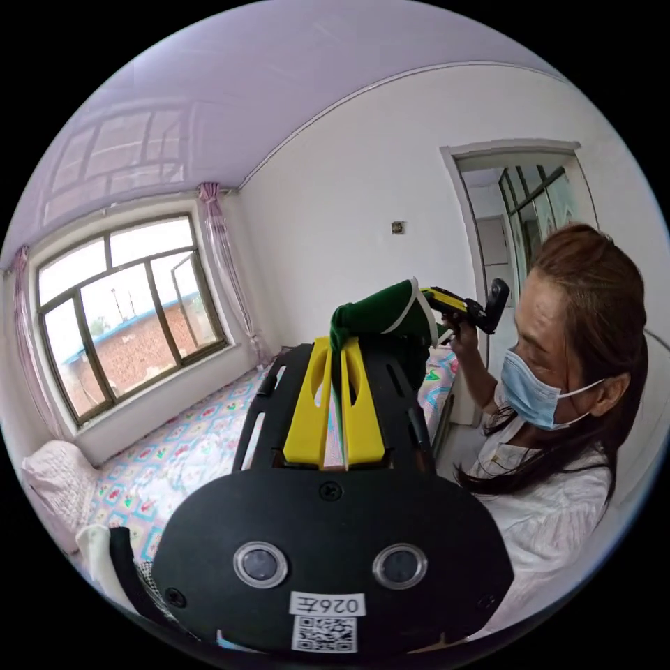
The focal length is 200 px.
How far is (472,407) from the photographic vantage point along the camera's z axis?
1.499 m

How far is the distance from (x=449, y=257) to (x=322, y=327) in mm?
1476

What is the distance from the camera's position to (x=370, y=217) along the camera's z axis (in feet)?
4.621

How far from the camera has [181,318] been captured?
2001 mm

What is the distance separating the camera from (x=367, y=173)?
1.245m

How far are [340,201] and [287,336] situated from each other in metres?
1.801

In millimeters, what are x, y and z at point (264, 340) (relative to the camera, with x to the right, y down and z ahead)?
(-995, -1, 2546)

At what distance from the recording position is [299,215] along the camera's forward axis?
5.821 ft

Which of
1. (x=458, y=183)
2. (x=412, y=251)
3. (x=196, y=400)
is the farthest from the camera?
(x=196, y=400)

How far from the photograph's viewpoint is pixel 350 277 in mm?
1749

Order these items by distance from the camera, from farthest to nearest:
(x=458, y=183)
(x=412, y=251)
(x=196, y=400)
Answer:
(x=196, y=400)
(x=412, y=251)
(x=458, y=183)

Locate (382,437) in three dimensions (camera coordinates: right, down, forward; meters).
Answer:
(0.017, 0.036, 0.068)

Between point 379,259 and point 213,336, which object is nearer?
point 379,259

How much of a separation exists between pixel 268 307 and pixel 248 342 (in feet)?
1.822

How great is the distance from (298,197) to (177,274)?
177.2cm

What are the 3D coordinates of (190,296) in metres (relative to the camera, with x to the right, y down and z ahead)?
(-1.915, -0.576, 2.077)

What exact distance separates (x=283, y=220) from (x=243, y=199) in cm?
95.8

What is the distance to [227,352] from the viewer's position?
2.204 meters

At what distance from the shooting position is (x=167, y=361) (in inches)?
72.64

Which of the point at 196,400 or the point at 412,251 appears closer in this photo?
the point at 412,251

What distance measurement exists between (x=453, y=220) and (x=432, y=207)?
180 millimetres

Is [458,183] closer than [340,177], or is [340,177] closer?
[458,183]

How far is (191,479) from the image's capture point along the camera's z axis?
857 millimetres
